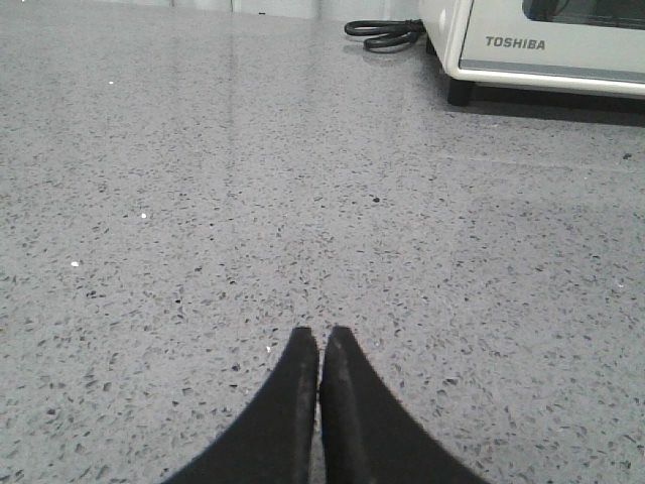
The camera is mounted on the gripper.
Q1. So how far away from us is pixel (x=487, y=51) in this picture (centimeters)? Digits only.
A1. 35.0

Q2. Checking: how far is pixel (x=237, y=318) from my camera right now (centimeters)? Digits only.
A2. 19.0

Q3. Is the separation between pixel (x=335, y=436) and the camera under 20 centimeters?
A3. Yes

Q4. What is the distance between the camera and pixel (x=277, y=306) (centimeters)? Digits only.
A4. 19.7

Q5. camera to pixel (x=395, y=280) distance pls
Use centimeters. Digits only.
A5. 21.3

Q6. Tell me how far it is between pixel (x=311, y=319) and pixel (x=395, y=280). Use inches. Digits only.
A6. 1.7

